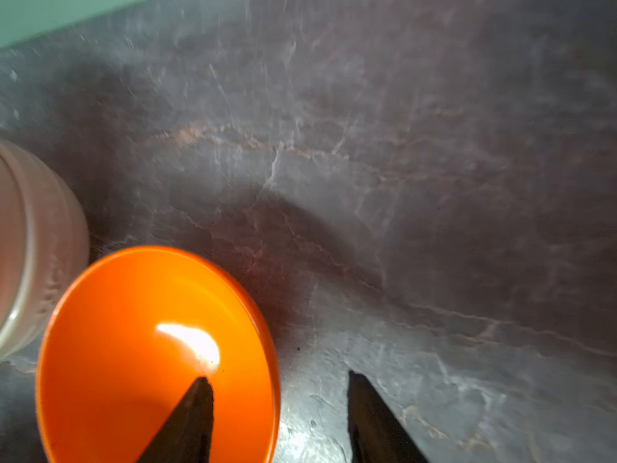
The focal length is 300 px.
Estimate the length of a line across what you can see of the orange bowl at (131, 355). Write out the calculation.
Physical size ~ 10.4 cm
Edge pixels: (37, 370), (278, 370)
Apparent size = 278 - 37 = 241 px
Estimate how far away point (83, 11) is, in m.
0.21
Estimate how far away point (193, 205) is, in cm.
18.8
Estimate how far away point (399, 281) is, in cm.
15.9
